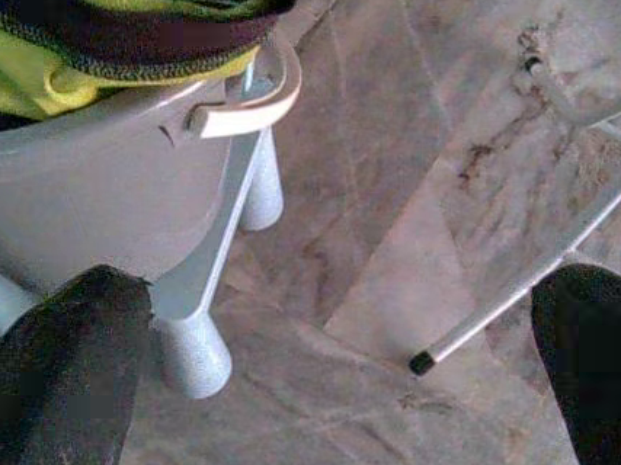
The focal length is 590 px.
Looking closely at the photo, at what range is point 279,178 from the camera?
91.8 centimetres

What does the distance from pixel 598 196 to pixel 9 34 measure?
2.194 ft

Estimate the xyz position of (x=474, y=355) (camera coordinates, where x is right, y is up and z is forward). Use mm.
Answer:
(240, -179, 846)

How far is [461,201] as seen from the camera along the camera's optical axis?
0.94 m

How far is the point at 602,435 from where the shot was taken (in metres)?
0.08

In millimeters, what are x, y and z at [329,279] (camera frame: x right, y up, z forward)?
(29, -70, 862)

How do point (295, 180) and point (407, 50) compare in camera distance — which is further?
point (407, 50)

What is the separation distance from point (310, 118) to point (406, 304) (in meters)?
0.34

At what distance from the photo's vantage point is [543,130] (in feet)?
3.35

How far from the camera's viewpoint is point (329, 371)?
811 millimetres

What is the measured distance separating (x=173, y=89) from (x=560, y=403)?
0.658 ft

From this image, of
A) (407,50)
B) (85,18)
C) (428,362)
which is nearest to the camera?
(85,18)

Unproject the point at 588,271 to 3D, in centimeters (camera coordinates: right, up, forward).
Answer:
(4.4, -0.6, 9.3)

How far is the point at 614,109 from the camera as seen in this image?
74.8cm

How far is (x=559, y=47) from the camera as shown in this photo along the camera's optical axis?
1.10 metres

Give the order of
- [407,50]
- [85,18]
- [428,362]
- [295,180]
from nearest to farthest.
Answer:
[85,18] → [428,362] → [295,180] → [407,50]

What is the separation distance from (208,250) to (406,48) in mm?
662

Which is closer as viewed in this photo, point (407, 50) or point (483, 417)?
point (483, 417)

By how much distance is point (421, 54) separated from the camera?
1050 millimetres

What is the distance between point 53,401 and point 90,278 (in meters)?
0.03

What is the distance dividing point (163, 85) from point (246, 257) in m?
0.62

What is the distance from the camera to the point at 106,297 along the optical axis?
0.08m
